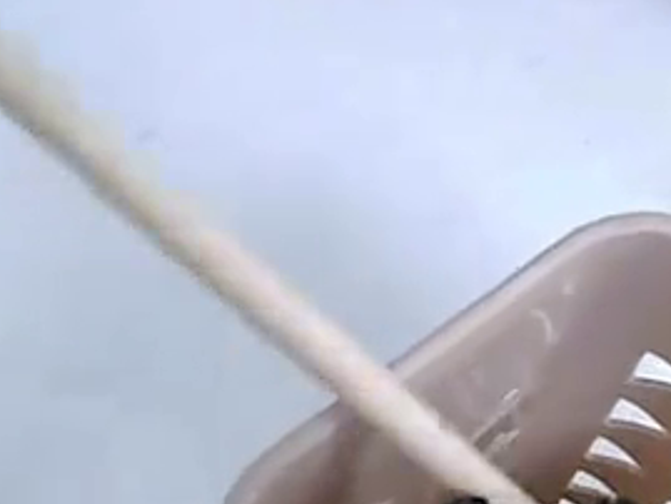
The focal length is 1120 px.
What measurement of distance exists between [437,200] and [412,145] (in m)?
0.016

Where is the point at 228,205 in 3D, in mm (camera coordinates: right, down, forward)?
(-25, -11, 282)

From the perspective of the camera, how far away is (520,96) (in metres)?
0.294

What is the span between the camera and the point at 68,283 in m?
0.274

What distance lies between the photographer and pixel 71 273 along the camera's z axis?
0.275m

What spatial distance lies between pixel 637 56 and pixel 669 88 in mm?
13

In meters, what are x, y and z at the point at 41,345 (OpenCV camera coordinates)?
(-0.065, 0.021, 0.268)

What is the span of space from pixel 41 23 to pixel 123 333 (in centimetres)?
8.6

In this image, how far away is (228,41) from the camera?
0.989ft

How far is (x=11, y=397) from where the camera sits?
26.3 centimetres

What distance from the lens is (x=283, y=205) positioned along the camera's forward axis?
0.925 feet

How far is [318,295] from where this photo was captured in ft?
0.893

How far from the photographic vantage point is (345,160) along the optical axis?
0.287 meters

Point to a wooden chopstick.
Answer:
(96, 150)

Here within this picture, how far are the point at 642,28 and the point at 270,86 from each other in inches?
3.94
